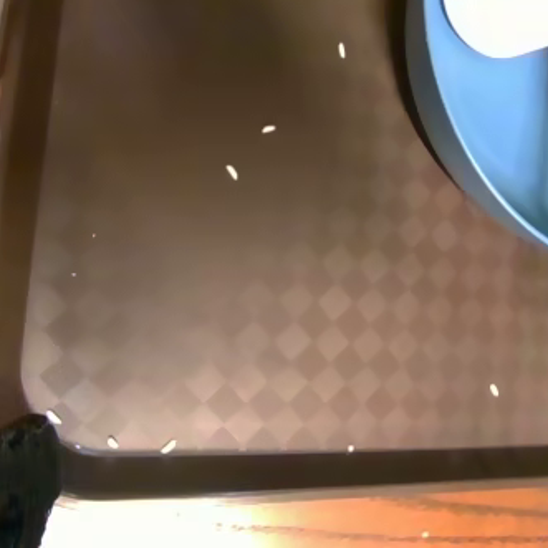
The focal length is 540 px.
As viewed by the camera, the brown serving tray at pixel column 262, row 302 sits, relative to the gripper fingers, on the left.
In this picture, the blue plate at pixel column 497, row 103 is positioned, with respect to the brown serving tray at pixel column 262, row 302, to the right.
In image terms, the vertical direction the blue plate at pixel column 497, row 103 must move to reach the brown serving tray at pixel column 262, row 302 is down.
